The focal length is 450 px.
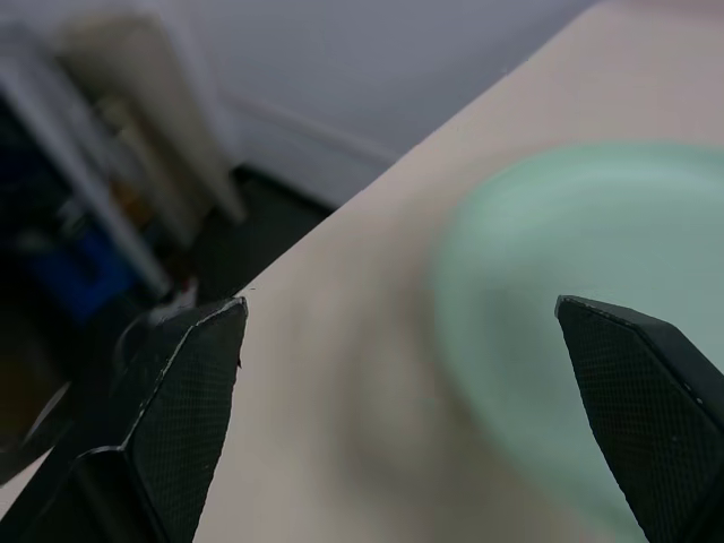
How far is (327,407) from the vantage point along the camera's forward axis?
0.530 ft

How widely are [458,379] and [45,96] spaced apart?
101.9 cm

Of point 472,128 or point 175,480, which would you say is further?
point 472,128

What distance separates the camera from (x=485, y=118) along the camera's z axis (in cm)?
28.1

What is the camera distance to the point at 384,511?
5.38 inches

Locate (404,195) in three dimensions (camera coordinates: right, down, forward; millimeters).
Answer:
(23, -42, 235)

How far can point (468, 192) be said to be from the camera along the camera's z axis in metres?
0.231

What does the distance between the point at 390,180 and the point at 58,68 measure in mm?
1008

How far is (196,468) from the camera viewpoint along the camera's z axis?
0.073 m

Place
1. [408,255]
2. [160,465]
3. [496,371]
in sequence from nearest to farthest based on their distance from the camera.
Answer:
[160,465], [496,371], [408,255]

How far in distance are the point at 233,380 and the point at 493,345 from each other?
109mm

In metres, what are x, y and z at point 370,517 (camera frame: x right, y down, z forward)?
(0.003, 0.074, 0.136)

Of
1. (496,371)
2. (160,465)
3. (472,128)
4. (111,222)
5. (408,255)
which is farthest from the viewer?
(111,222)

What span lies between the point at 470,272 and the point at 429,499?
96mm

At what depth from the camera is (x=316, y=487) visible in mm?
143

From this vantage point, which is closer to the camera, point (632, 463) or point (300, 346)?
point (632, 463)

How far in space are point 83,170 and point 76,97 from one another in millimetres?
157

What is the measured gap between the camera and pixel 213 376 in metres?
0.082

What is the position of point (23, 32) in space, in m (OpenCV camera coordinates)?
(-0.622, -0.450, 0.816)

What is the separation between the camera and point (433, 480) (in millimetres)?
141

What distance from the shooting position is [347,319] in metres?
0.186

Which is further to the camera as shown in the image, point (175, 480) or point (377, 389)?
point (377, 389)

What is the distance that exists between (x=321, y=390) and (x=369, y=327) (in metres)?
0.033
